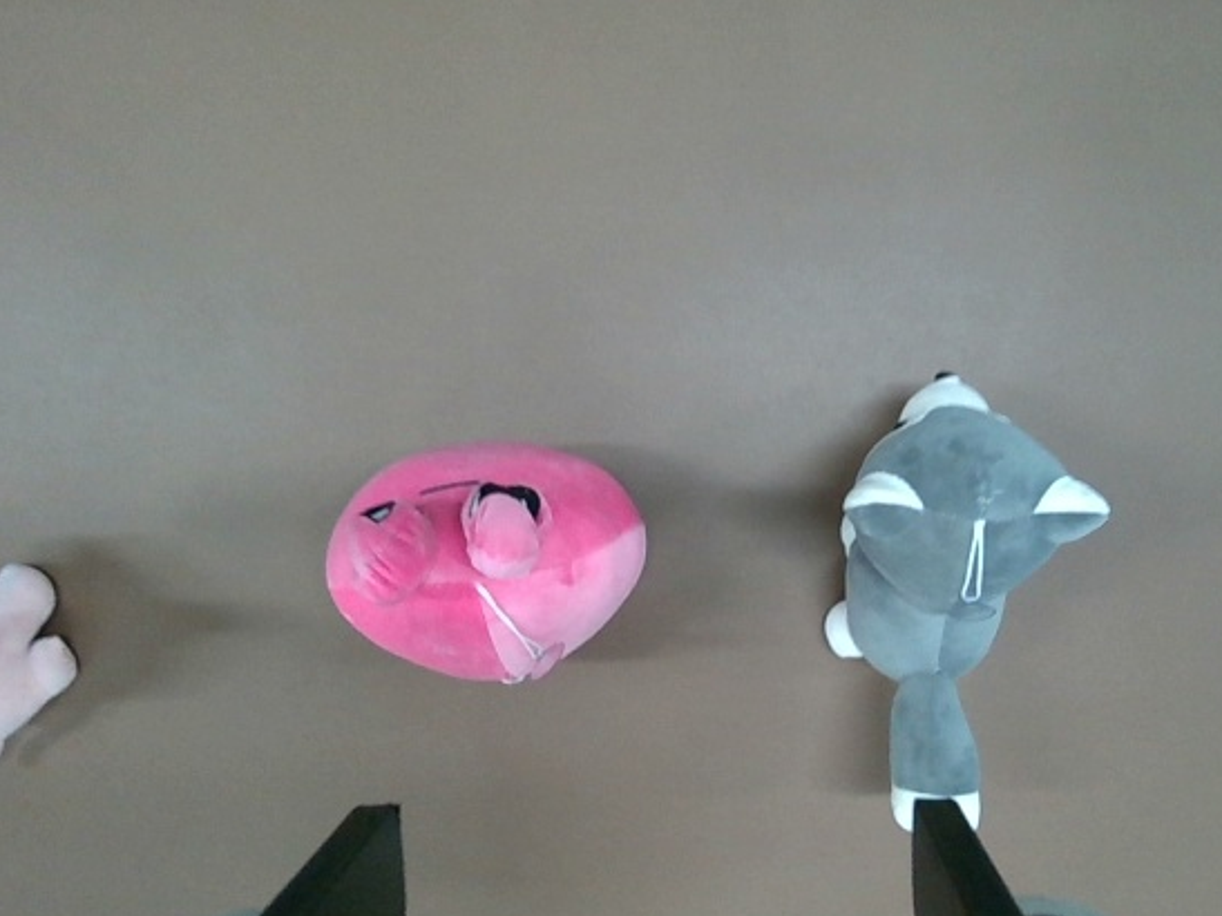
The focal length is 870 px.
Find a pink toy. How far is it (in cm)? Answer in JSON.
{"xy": [490, 561], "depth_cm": 42.3}
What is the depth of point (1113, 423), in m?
0.595
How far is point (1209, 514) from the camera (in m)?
0.602
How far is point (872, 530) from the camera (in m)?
0.464
